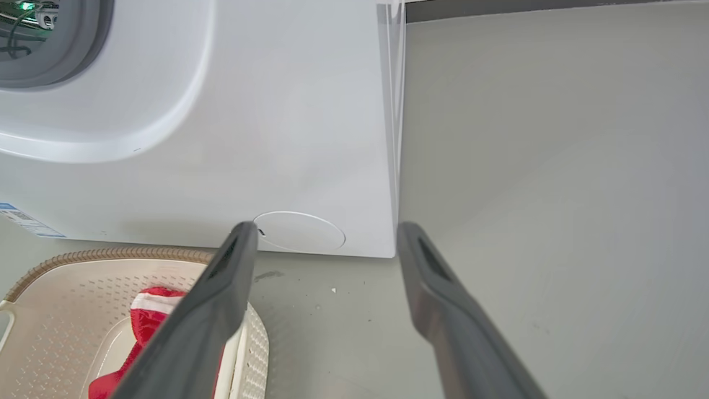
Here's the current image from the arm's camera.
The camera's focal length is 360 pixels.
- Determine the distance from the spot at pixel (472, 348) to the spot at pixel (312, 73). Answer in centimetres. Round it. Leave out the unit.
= 20
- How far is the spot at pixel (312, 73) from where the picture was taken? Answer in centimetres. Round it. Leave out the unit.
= 23
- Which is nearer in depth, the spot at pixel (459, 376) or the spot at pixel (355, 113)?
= spot at pixel (459, 376)
